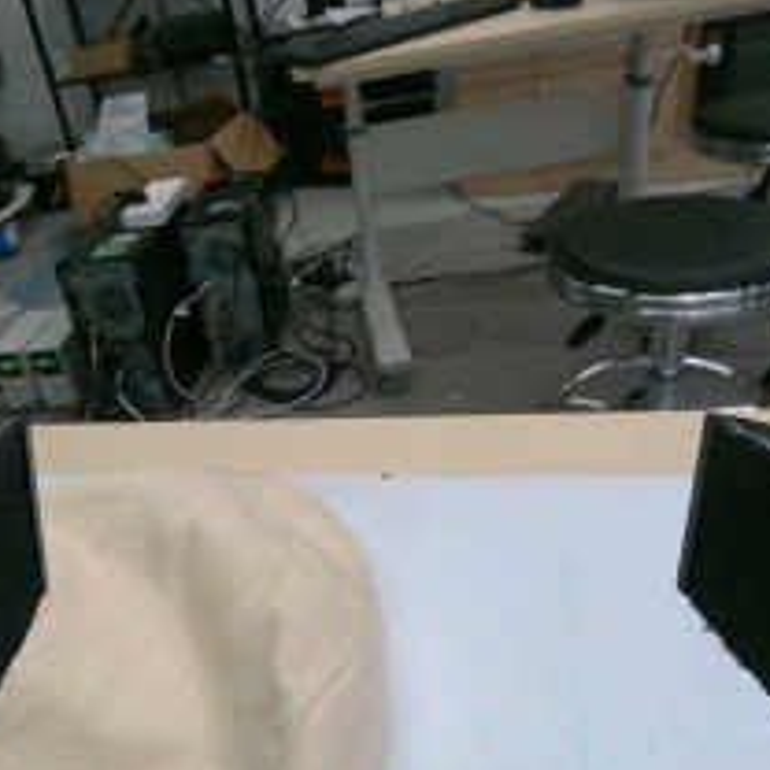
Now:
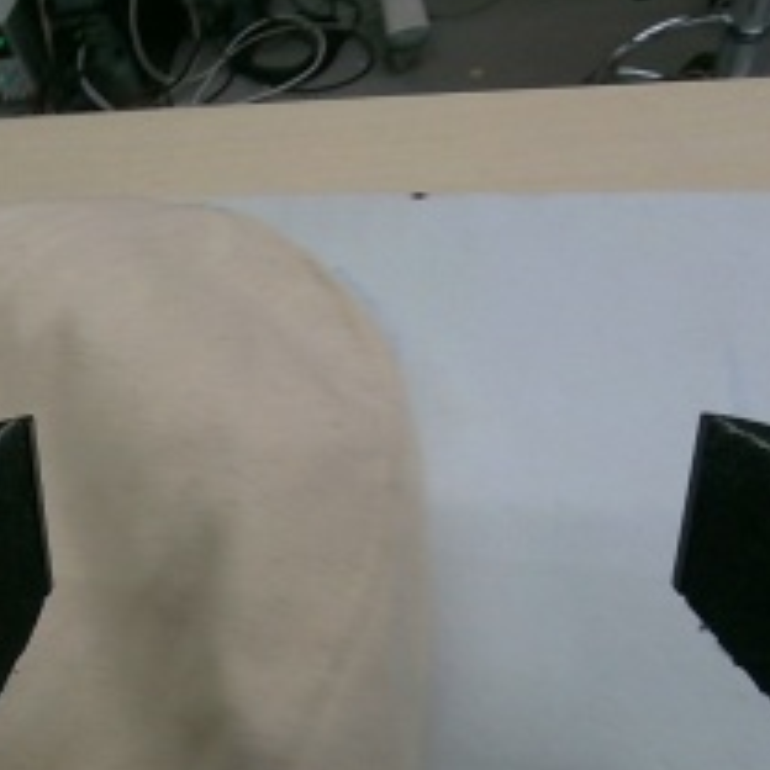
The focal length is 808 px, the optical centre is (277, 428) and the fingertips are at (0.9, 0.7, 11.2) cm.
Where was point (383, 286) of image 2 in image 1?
[365, 524]
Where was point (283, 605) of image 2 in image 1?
[309, 649]
